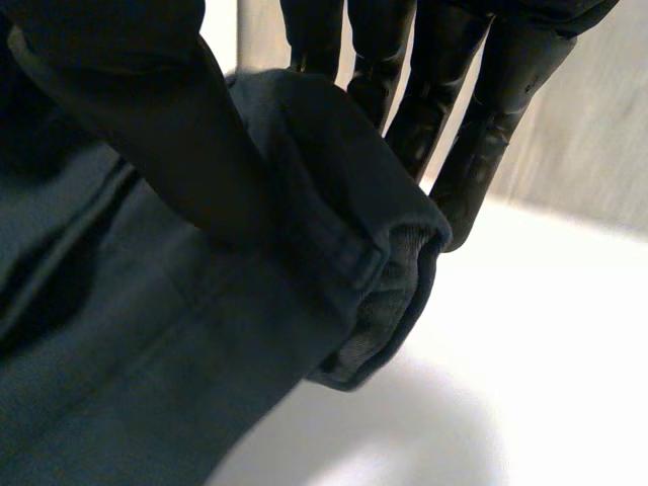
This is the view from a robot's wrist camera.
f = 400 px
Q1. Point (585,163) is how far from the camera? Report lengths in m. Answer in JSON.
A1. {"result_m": 0.476}

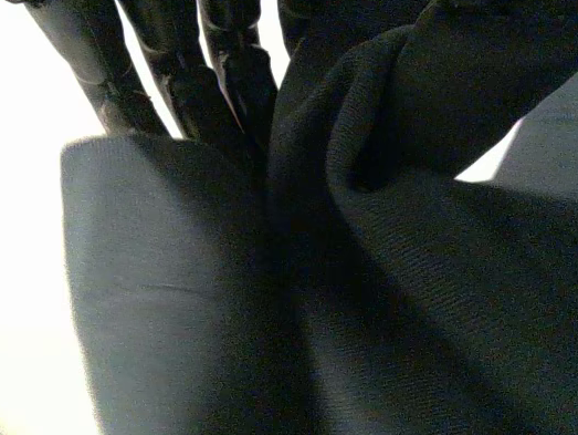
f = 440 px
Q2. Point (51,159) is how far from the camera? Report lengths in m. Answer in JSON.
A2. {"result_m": 0.554}

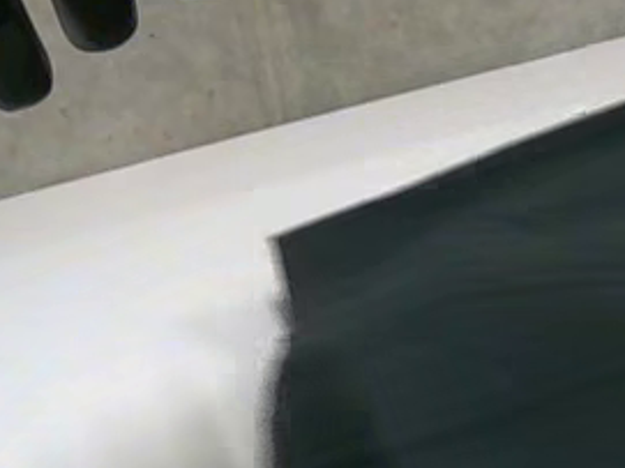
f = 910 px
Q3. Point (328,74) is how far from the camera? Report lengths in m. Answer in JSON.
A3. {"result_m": 0.713}

